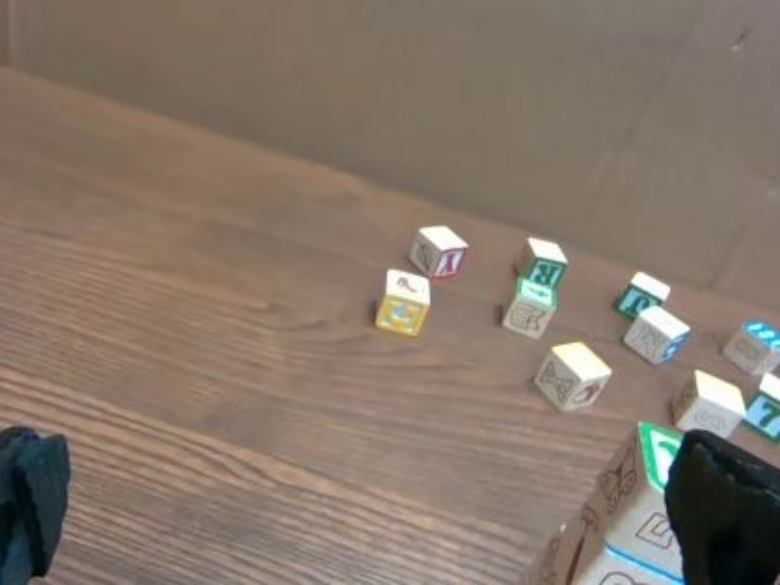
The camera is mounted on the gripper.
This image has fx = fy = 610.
How close are the fingertips to the picture cube seen at (x=572, y=379), distance-wise (inches)?
The gap is 12.8 inches.

